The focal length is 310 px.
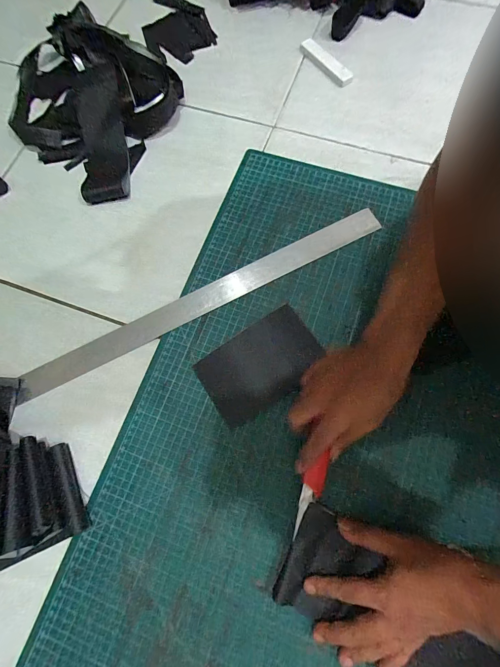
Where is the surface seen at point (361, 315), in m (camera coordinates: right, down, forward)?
(0.149, -0.023, 0.407)

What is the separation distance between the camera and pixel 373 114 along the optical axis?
514mm

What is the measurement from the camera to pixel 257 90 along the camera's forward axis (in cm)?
53.6

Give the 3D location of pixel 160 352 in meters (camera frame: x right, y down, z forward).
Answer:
(-0.121, 0.026, 0.412)

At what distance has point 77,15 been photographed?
1.794 ft

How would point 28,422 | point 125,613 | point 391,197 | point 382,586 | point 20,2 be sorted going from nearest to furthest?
point 382,586 → point 125,613 → point 28,422 → point 391,197 → point 20,2

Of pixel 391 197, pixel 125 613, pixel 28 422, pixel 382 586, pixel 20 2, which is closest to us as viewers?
pixel 382 586

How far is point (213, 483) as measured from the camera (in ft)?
1.207

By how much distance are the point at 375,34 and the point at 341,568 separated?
0.848m

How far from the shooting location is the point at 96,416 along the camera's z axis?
0.396 metres

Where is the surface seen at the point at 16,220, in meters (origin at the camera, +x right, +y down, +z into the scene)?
(-0.366, -0.177, 0.479)

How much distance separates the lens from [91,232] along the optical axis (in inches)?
18.50

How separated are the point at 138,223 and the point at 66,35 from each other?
1.227 feet

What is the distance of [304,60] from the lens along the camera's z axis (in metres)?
0.545

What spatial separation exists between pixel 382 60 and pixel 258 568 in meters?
0.815

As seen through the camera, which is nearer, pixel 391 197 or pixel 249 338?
pixel 249 338

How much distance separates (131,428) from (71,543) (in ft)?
0.460

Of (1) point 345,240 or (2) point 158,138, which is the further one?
(2) point 158,138

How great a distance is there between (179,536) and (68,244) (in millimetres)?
437

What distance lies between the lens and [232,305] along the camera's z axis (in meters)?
0.427

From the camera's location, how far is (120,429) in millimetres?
389

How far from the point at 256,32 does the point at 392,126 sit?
31.8 cm

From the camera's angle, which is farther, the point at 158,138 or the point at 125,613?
the point at 158,138
